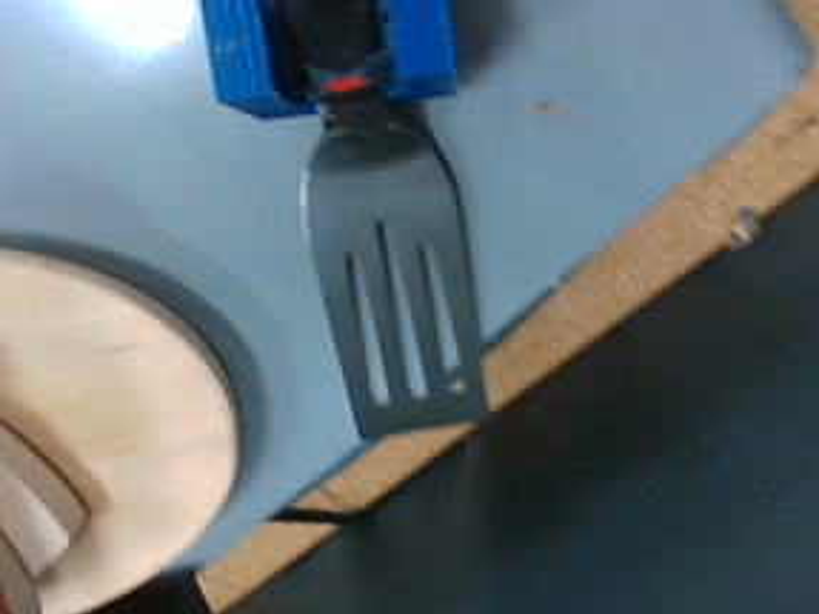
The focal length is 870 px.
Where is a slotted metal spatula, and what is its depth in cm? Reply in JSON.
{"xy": [386, 229], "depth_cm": 24.3}
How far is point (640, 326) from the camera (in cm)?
51.3
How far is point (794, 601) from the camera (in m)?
0.31
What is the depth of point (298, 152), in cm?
23.3
